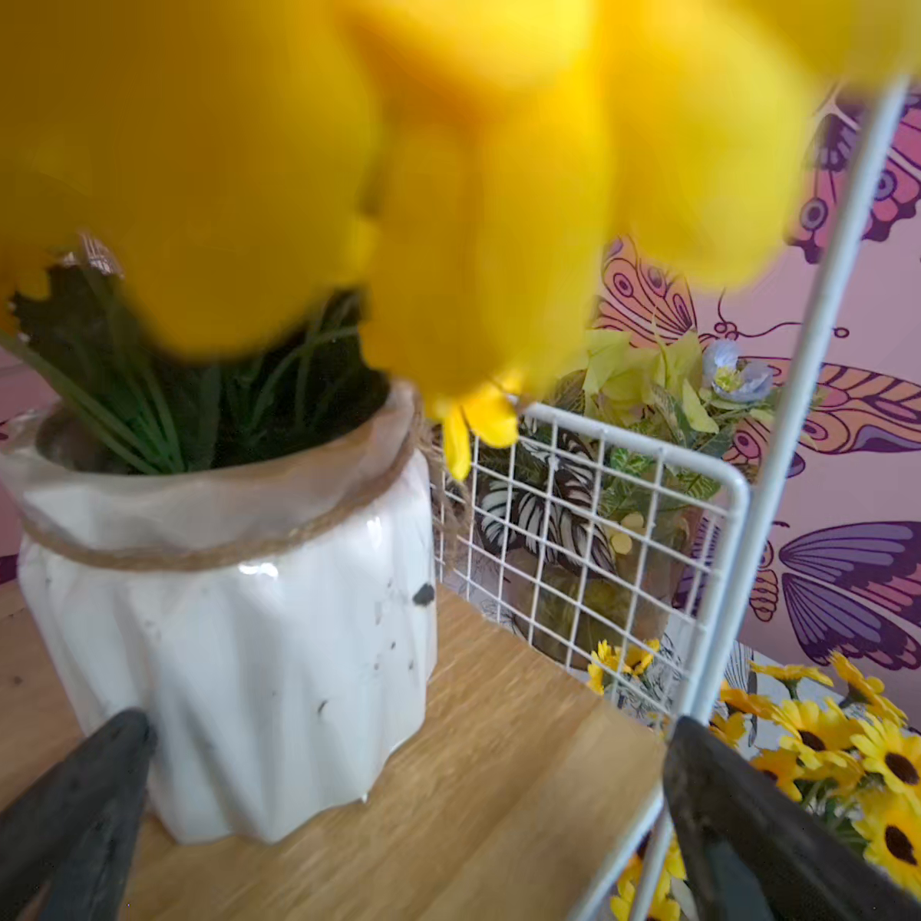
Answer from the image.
Which way should the end effector shift to line up with the white ribbed sunflower pot seen at (229, 596), left or right?
left
Gripper-frame vertical error to the white ribbed sunflower pot seen at (229, 596)?
3.2 centimeters up
